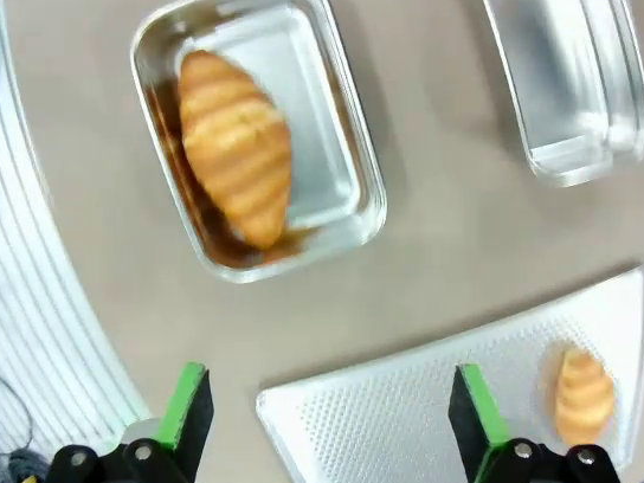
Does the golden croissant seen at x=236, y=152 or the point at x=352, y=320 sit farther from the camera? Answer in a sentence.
The point at x=352, y=320 is deeper.
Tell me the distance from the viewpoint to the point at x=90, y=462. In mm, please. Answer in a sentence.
That's 81 mm.
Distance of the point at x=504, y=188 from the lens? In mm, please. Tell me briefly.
Estimated at 322 mm.
